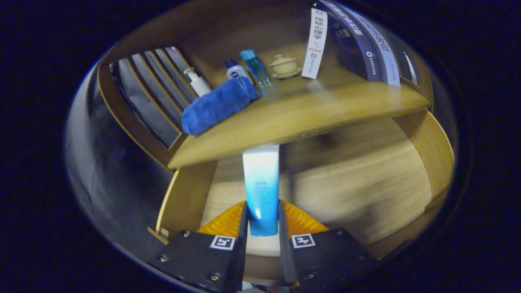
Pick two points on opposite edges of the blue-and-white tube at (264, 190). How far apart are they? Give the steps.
True size ≈ 3.4 cm
Edge pixels: (245, 190), (278, 190)
Apparent size = 278 − 245 = 33 px
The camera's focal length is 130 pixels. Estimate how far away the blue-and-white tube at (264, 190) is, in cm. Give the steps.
Distance = focal length × true size ÷ apparent size = 130 × 3.4 ÷ 33 = 13.4 cm
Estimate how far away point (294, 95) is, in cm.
22.3
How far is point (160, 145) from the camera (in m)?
0.213
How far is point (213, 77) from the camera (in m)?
0.381
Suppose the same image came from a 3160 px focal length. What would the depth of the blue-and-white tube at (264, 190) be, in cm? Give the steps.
Distance = focal length × true size ÷ apparent size = 3160 × 3.4 ÷ 33 = 325.6 cm
